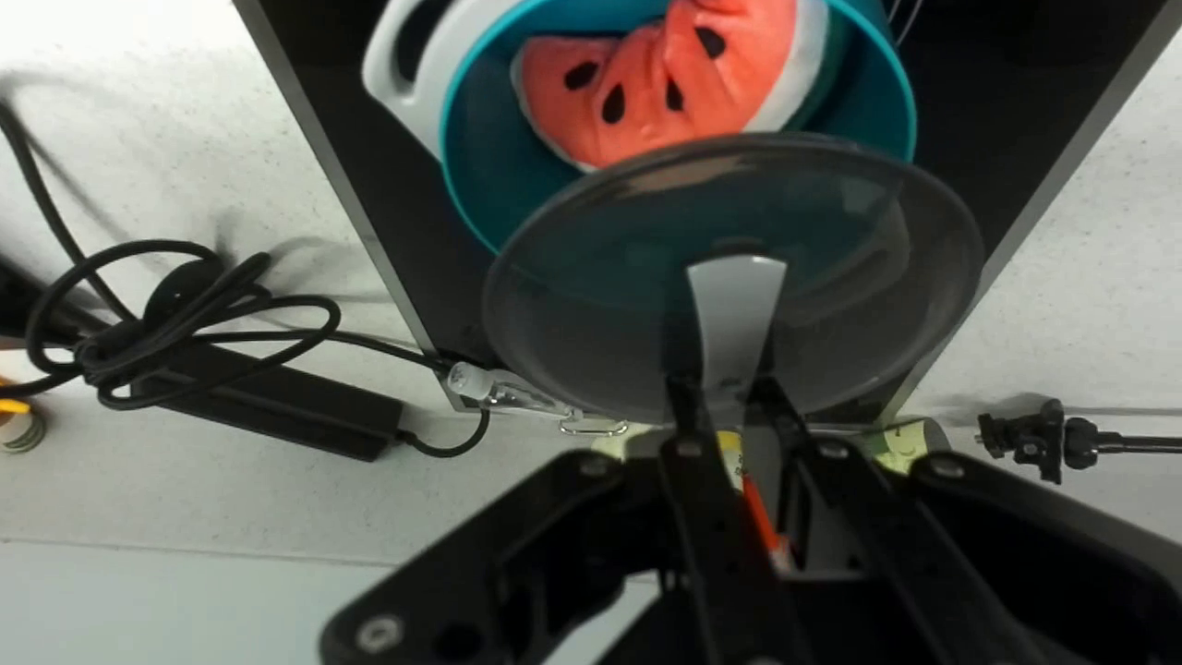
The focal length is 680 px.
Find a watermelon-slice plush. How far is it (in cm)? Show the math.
Position in the image: (646, 92)
Edges: (521, 110), (827, 43)
Size in pixels = sqrt((827 - 521)^2 + (110 - 43)^2) = 313 px
Real size: about 9.5 cm
Depth = focal length * real size / size in pixels = 680 * 9.5 / 313 = 20.6 cm
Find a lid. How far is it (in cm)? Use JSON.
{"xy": [592, 286], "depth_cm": 15.4}
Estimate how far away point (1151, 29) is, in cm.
21.0
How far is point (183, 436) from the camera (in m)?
0.56
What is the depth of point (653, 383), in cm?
18.3
